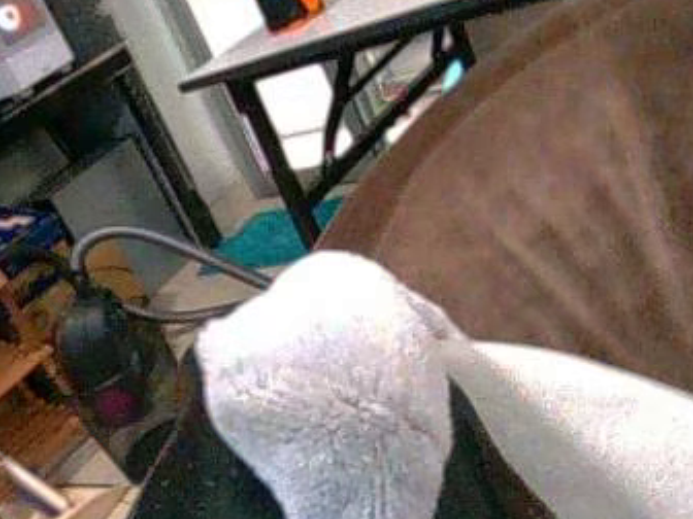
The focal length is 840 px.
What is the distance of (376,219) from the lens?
61.9cm

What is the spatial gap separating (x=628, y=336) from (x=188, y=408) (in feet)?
1.94

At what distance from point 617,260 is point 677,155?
0.08m

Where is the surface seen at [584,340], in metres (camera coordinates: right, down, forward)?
(0.168, 0.059, 0.617)

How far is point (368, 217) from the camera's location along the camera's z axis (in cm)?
62.5

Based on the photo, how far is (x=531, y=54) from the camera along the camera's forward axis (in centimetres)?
65.0

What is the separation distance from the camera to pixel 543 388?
10.7cm

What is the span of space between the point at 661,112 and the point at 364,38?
16.20 inches

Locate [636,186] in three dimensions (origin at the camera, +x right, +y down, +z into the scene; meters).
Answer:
(0.200, -0.051, 0.611)

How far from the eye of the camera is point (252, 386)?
0.216 ft

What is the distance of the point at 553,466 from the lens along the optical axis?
104mm

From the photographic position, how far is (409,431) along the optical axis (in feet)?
0.22

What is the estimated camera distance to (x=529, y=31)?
66.9 cm

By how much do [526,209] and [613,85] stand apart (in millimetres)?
107

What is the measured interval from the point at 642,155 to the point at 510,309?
141 millimetres

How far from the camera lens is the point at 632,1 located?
24.85 inches

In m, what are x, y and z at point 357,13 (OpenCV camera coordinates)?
(0.010, -0.287, 0.985)
